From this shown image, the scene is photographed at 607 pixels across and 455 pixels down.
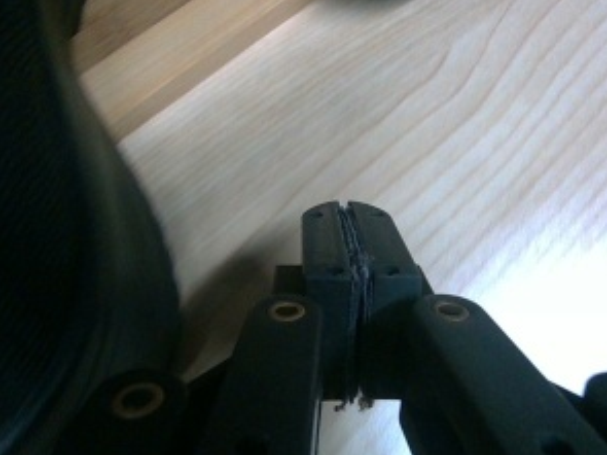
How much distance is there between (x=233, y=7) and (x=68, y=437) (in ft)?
0.456

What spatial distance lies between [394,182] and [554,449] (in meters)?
0.100

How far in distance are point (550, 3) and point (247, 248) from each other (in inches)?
5.59

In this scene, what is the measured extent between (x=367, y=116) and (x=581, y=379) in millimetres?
100

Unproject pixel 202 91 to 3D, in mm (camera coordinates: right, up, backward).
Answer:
(-34, 45, -148)

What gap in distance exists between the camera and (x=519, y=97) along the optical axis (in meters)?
0.151

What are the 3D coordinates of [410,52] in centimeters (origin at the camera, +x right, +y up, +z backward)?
(3.7, 6.1, -15.5)

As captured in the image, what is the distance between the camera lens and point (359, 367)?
3.22 inches

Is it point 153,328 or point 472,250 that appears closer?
point 153,328

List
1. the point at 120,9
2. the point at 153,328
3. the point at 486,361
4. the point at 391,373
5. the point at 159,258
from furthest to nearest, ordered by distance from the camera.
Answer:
1. the point at 120,9
2. the point at 159,258
3. the point at 153,328
4. the point at 391,373
5. the point at 486,361

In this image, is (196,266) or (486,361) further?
(196,266)

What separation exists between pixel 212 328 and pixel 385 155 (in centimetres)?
7.5

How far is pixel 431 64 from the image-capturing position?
153 mm

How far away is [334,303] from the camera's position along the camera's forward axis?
0.256 feet

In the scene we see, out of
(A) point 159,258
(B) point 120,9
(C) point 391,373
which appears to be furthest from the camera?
(B) point 120,9

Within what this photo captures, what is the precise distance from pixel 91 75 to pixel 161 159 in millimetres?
34

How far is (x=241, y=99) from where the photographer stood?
0.485 feet

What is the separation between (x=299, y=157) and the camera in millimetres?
142

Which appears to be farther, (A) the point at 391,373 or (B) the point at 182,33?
(B) the point at 182,33

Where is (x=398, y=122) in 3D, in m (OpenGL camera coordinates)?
(0.031, 0.034, -0.147)

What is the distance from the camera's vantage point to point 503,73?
15.3 cm

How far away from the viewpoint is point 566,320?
12.9 centimetres

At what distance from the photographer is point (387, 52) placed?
6.08 inches
